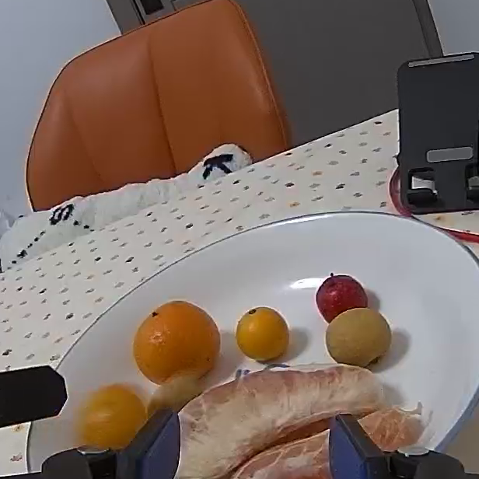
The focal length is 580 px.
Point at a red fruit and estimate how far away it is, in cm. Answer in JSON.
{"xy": [340, 293], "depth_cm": 26.6}
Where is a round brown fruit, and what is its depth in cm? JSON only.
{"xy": [358, 338], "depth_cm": 23.6}
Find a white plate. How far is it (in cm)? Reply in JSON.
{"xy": [435, 296], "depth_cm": 23.7}
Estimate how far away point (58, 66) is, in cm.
158.1
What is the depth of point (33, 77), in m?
1.586
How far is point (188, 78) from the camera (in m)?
0.777
